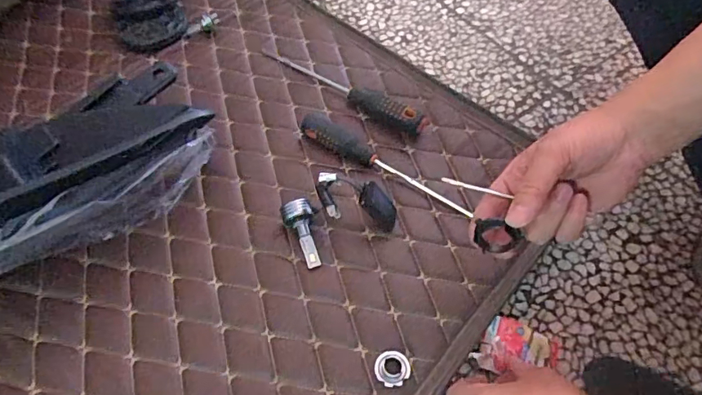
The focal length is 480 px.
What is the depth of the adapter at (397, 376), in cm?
44.3
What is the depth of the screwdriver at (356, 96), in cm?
61.9
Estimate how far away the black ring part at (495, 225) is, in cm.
36.8
